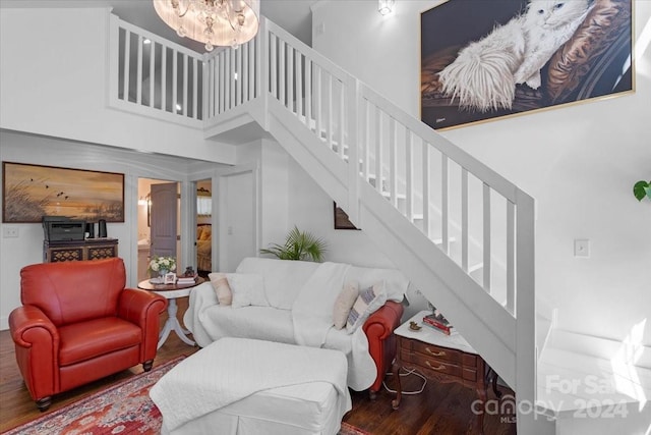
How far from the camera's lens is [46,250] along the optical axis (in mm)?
3910

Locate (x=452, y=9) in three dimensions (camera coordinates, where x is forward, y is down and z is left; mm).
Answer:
(2738, -1824, -1113)

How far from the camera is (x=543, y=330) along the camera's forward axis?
2.16 m

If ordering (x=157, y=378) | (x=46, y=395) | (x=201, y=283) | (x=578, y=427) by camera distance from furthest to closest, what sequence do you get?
(x=201, y=283), (x=157, y=378), (x=46, y=395), (x=578, y=427)

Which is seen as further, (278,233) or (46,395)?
(278,233)

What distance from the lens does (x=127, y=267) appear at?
15.8 feet

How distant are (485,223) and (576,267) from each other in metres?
1.13

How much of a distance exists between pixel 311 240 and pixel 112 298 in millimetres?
2195

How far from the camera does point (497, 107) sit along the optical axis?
8.17ft

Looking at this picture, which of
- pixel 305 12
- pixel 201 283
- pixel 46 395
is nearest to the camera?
pixel 46 395

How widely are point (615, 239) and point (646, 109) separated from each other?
2.71 ft

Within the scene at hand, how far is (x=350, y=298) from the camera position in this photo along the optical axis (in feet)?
8.56

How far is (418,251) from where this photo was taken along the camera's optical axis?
186 cm

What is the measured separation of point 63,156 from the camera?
14.0ft

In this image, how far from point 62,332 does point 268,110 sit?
257 cm

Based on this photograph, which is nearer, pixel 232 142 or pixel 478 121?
pixel 478 121

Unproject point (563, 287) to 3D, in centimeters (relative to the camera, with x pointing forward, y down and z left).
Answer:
(221, 50, -168)

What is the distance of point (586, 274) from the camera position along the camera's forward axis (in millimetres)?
2121

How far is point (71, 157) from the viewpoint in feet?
14.2

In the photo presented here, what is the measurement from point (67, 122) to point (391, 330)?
3.39 meters

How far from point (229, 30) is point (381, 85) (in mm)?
1767

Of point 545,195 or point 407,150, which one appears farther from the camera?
point 545,195

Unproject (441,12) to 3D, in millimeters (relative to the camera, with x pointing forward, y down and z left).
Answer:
(2793, -1833, -1044)
